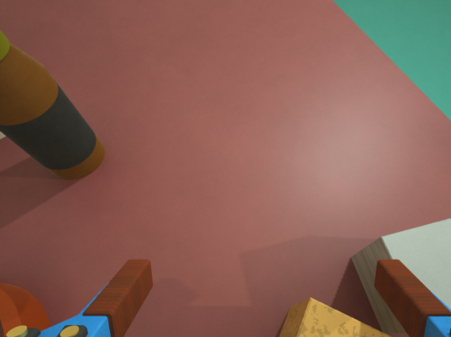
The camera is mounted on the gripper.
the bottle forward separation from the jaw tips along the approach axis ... 6 centimetres.
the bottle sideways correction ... Left by 12 centimetres.
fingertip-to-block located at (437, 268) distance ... 9 centimetres.
